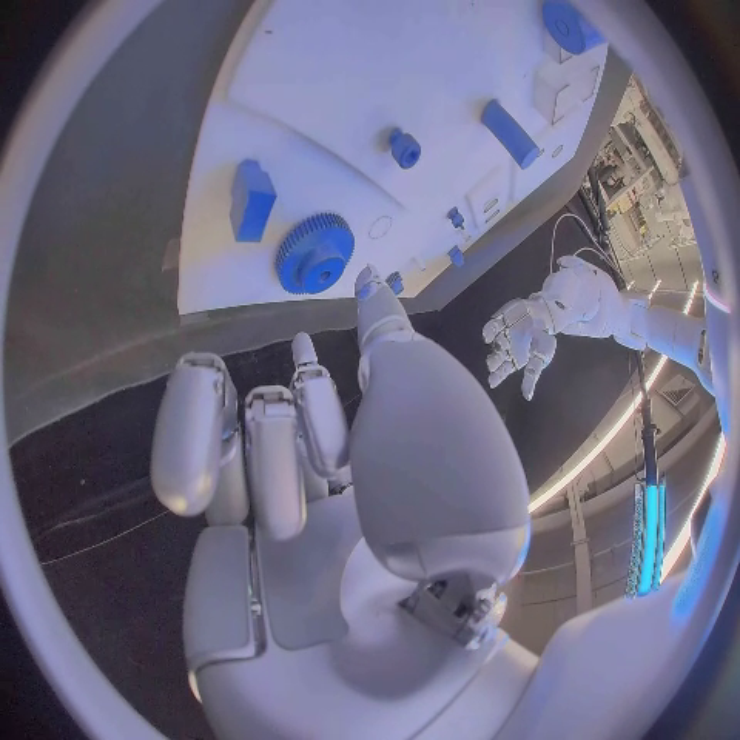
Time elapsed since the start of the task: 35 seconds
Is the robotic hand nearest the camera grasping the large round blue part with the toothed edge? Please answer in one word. No
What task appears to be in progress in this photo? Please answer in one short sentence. A robot appears to be working with blue parts laid out on a white board.
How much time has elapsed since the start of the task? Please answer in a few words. 35 seconds
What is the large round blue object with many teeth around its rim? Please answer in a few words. A blue gear
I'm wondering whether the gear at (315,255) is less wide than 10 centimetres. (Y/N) Y
